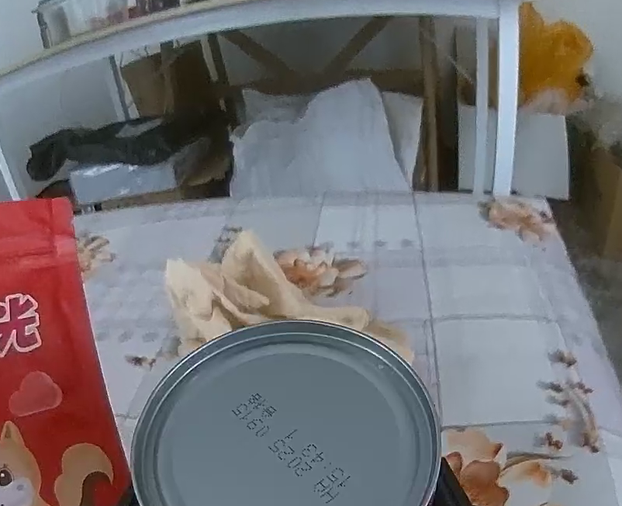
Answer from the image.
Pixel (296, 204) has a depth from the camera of 53.6cm.
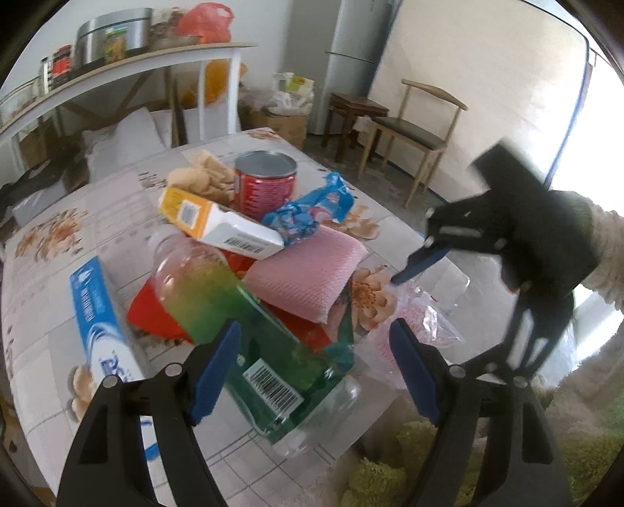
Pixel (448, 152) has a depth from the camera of 128.1cm.
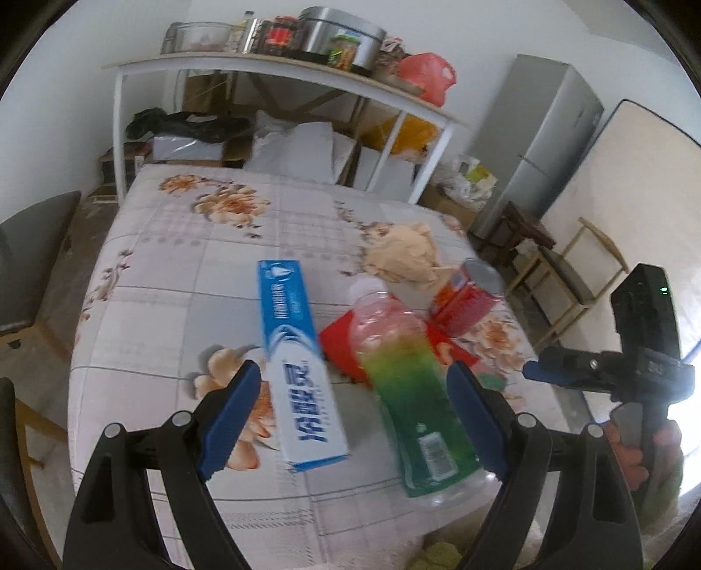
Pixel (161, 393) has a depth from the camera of 16.9cm.
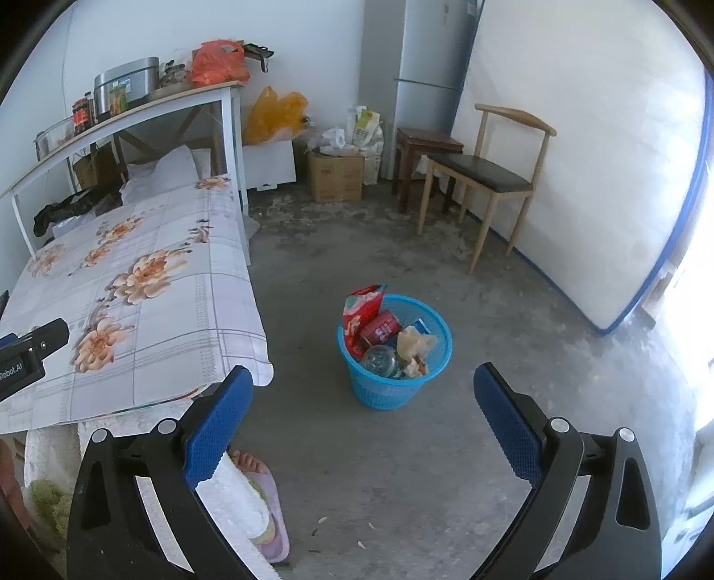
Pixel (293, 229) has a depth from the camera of 130.3cm.
